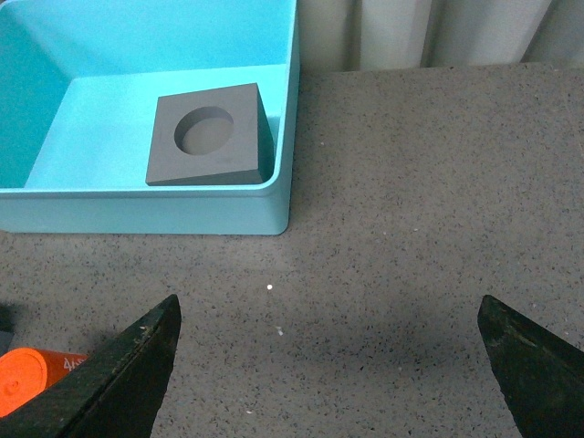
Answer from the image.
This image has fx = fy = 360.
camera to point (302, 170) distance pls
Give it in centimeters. The camera is 36.3 centimeters from point (302, 170).
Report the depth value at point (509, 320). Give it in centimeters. Maybe 8.7 centimeters.
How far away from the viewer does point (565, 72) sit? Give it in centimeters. It's 37.6 centimeters away.
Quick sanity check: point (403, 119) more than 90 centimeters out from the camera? No
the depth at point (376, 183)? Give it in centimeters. Maybe 34.6 centimeters.
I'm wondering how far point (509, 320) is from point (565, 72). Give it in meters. roughly 0.413 meters
